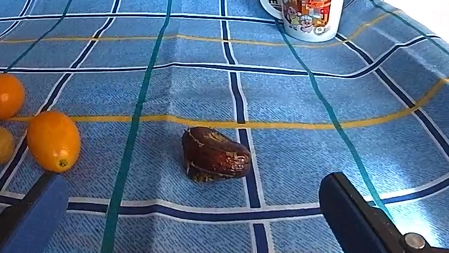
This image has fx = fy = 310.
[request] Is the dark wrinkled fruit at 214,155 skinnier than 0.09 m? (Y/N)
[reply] Y
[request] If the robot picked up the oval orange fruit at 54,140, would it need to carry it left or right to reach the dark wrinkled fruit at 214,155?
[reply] right
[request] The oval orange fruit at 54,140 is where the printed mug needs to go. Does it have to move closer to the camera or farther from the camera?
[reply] closer
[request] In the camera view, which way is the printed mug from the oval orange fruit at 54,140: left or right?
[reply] right
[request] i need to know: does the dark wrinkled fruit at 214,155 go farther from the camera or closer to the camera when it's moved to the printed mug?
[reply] farther
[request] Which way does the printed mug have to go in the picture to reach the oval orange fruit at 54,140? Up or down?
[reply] down
